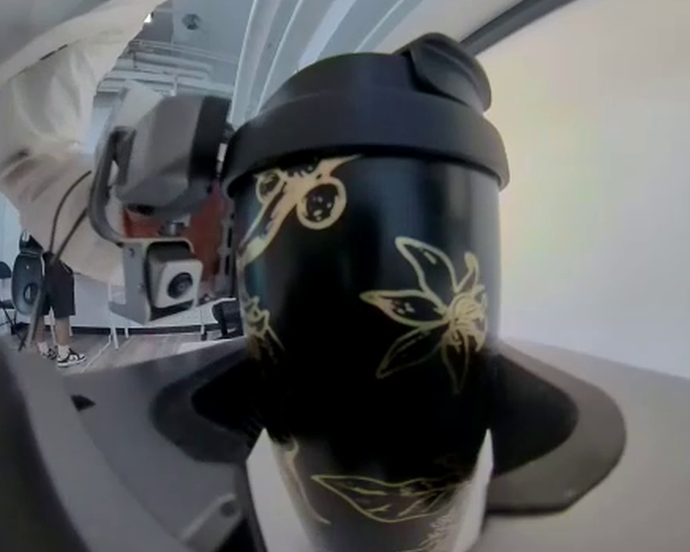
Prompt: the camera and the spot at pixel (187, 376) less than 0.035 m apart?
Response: no

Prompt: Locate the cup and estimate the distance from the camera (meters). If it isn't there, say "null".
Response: (373, 297), 0.067 m

